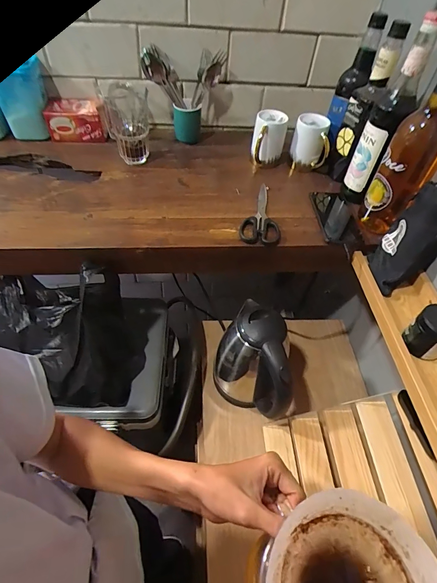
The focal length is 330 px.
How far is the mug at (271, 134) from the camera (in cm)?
74.3
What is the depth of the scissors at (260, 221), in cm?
65.0
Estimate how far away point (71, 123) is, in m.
0.740
